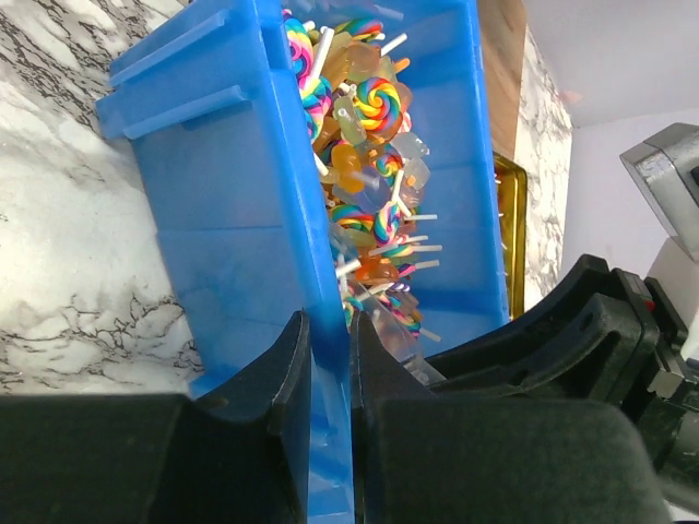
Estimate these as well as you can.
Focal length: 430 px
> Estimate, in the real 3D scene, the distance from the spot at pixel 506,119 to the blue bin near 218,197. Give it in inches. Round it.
18
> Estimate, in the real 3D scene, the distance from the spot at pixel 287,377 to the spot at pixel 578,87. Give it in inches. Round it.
33
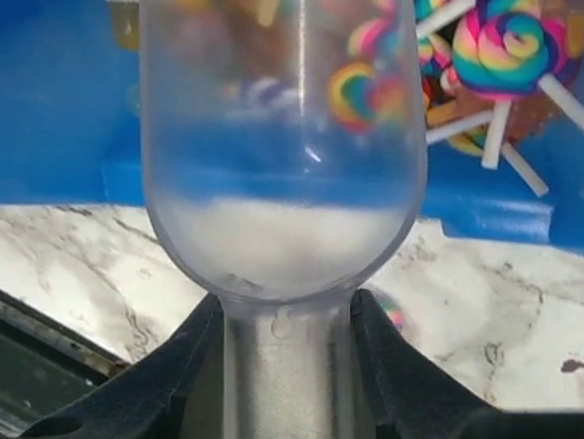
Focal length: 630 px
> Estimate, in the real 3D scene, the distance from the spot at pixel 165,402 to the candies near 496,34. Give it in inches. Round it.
4
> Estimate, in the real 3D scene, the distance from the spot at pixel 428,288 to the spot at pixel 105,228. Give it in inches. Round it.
5
